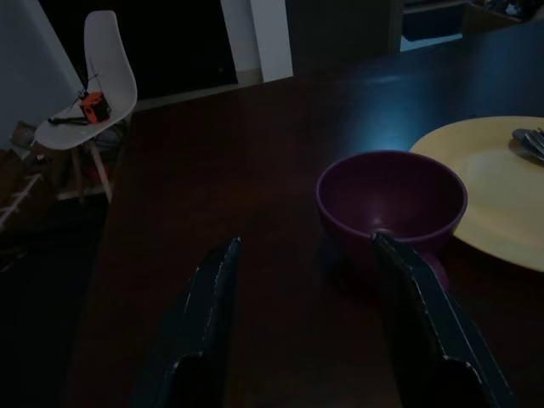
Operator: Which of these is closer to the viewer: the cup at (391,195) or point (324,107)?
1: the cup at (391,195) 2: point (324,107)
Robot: 1
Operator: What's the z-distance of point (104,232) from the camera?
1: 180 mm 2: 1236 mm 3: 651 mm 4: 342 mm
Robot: 4
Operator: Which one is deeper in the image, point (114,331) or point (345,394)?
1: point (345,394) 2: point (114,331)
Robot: 2
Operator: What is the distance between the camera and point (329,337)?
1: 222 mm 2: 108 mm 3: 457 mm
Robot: 1
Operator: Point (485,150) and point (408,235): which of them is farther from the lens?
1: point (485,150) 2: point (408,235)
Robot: 1
